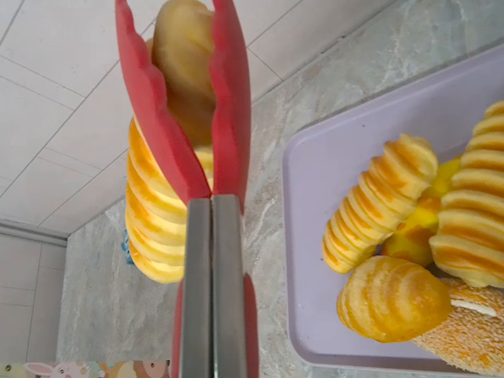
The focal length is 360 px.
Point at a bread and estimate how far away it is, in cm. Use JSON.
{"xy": [392, 299], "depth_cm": 27.4}
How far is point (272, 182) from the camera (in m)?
0.509
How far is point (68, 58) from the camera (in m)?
0.509
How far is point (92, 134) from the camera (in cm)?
65.2
